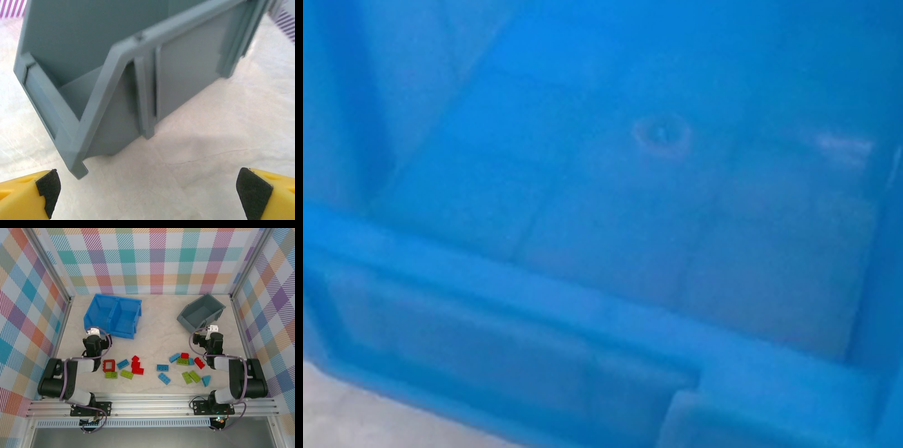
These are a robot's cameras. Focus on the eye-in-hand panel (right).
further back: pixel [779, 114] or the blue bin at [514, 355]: pixel [779, 114]
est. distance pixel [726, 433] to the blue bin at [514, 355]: 3.8 cm
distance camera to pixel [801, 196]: 23.3 cm
